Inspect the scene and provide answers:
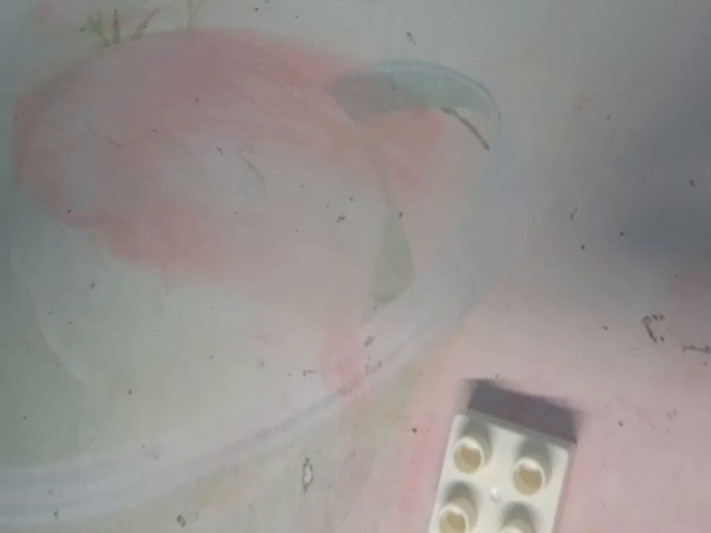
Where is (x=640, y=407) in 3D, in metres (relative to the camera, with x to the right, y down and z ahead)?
(0.072, 0.034, 0.150)

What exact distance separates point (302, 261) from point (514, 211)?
0.224ft

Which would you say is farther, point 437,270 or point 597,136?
point 437,270

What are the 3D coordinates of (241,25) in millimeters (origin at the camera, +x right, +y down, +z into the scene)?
(-34, -73, 222)

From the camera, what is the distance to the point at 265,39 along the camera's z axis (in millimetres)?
217

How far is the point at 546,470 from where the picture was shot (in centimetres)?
15.2

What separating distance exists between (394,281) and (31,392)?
0.466 feet

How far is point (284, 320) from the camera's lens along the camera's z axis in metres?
0.207

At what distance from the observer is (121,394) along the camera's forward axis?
23.7 cm

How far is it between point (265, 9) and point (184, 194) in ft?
0.202

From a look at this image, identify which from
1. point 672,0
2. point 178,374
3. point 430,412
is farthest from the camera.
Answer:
point 178,374

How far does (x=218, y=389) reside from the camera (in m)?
0.217

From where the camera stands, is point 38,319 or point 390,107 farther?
point 38,319

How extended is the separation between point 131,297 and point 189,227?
0.031m

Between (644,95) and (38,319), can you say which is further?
(38,319)

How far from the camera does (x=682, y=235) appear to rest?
147 millimetres

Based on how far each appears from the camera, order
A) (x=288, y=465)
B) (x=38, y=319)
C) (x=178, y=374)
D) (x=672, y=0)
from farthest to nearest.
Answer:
(x=38, y=319) → (x=178, y=374) → (x=288, y=465) → (x=672, y=0)

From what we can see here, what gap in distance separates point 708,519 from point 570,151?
0.094 m

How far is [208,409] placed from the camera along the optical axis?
219 millimetres

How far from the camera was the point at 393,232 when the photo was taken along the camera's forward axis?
189 millimetres

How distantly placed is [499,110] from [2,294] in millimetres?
192

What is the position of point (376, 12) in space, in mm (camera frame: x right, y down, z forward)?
(8, -71, 197)

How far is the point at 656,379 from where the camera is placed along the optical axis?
14.9 cm
